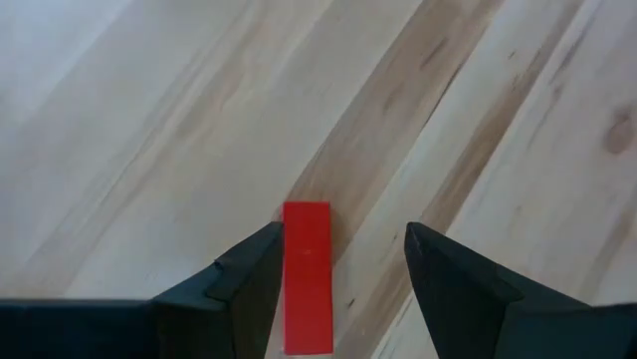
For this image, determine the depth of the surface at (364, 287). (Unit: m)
I'd say 0.179 metres.
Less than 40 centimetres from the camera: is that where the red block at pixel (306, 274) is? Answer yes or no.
yes
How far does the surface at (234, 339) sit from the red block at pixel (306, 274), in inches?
roughly 4.2 inches
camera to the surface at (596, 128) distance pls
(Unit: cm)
Looks like 20.5 centimetres.
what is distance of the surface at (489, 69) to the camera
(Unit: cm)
About 20.1 centimetres from the camera.
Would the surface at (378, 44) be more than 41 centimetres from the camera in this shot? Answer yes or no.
no
